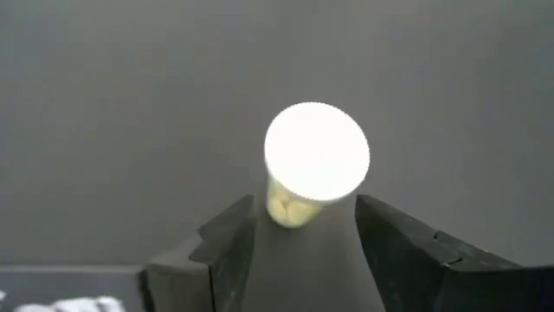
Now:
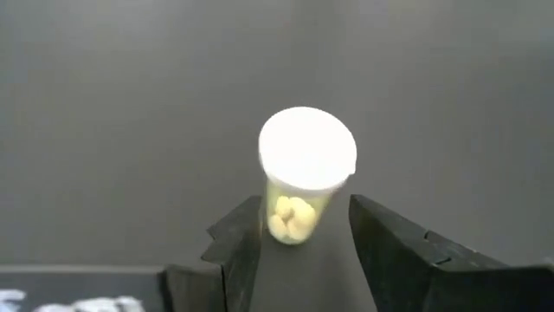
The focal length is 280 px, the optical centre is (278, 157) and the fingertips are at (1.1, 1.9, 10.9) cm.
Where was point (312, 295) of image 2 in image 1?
[314, 277]
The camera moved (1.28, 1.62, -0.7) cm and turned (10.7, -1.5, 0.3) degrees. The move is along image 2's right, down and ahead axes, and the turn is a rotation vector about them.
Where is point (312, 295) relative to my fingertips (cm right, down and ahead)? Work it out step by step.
Same point in image 1: (314, 277)
Lens distortion: small
Corrected for the turn = (314, 277) rotated by (-10.7, 1.5, -0.3) degrees = (327, 346)
Shift in y = 346 - 295 = 51 px
Pixels from centre = 346 - 157 = 189 px
Depth = (focal length · move down - pixels from centre · move ahead) / shift = (280 · 1.62 - 189 · (-0.7)) / 51 = (453.6 - (-132.3)) / 51 = 585.9 / 51 = 11.5 cm
Right of the camera = (x - centre x) · depth / focal length = (312 - 278) · 11.5 / 280 = 1.4 cm
Down from the camera = (y - centre y) · depth / focal length = (295 - 157) · 11.5 / 280 = 5.7 cm
Offset = (right, down, depth) - fingertips = (1.4, 5.7, 11.5) - (1.1, 1.9, 10.9) = (0.3, 3.8, 0.6) cm
Between the fingers? no
